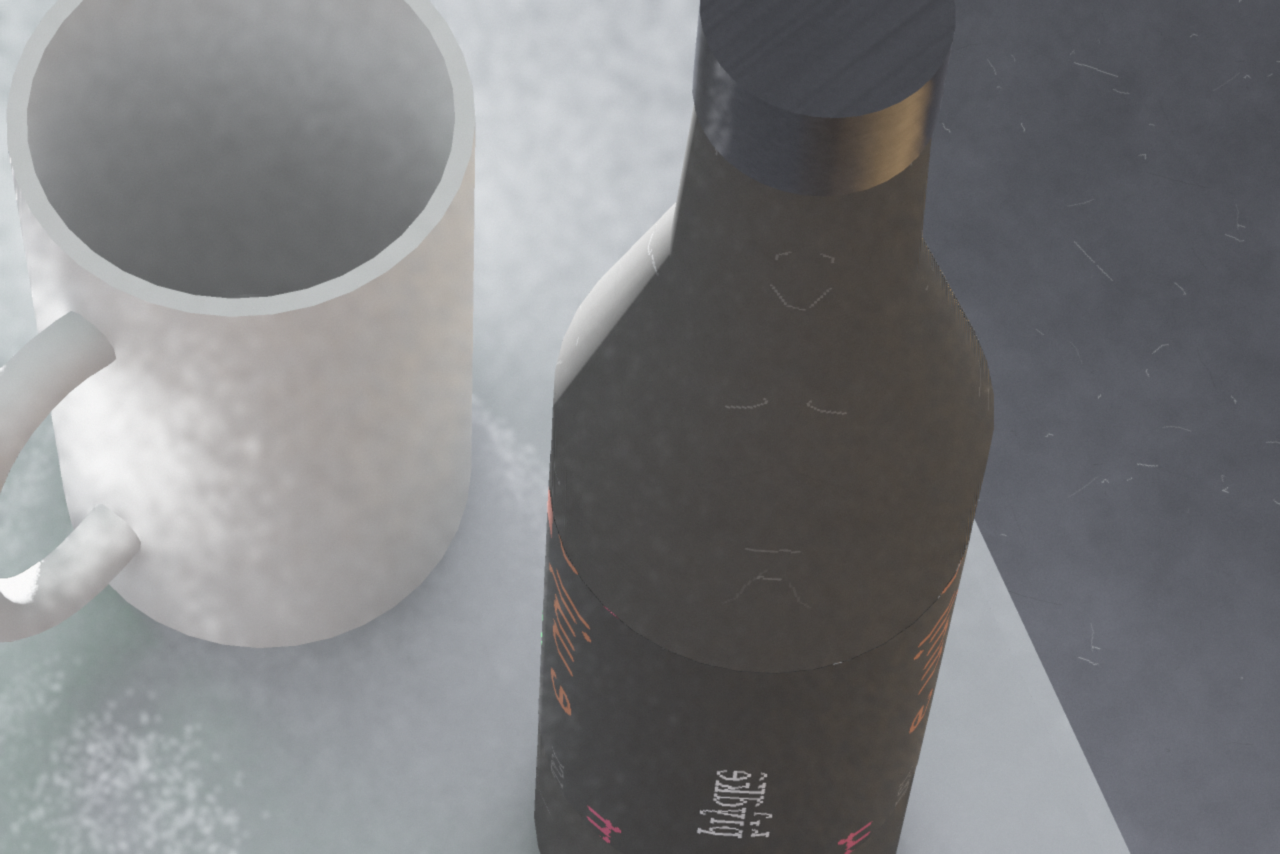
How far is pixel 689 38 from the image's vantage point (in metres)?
0.777

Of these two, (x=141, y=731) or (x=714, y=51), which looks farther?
(x=141, y=731)

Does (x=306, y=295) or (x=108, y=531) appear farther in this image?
(x=108, y=531)

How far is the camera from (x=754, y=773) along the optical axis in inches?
24.32

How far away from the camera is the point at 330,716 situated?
709mm

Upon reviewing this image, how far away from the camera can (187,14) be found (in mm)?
666

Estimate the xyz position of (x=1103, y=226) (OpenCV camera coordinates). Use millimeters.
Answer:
(229, -99, 2128)

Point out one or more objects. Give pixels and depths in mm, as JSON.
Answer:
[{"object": "bottle", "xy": [764, 461], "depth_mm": 553}]

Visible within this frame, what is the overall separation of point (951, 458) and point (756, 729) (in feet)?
0.190

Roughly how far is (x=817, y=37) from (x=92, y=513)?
22.9 cm

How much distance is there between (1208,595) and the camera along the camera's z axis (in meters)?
2.031

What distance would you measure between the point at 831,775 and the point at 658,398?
9.1 cm

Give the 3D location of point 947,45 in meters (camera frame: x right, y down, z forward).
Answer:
(0.036, -0.044, 0.500)

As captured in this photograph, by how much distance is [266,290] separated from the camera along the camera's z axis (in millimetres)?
742

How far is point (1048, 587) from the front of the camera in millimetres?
2030

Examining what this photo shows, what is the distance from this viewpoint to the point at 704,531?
0.563 m

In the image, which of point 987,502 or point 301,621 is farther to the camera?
point 987,502

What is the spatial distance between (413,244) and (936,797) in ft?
0.472
